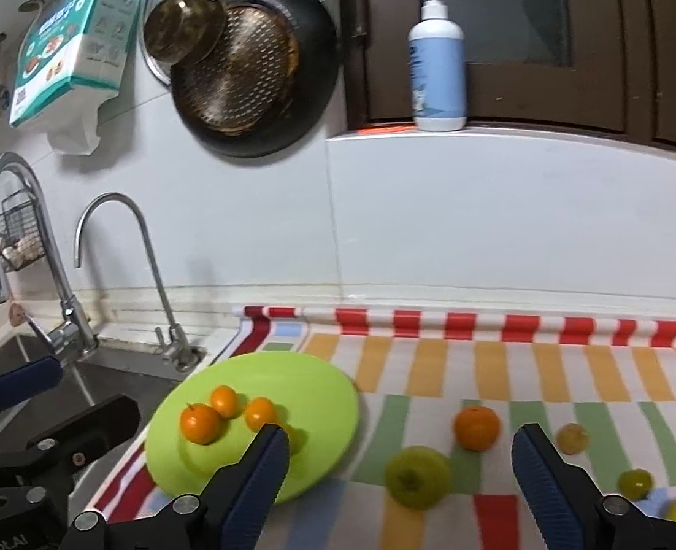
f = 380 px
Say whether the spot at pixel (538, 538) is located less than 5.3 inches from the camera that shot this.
No
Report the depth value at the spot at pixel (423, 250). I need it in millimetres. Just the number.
440
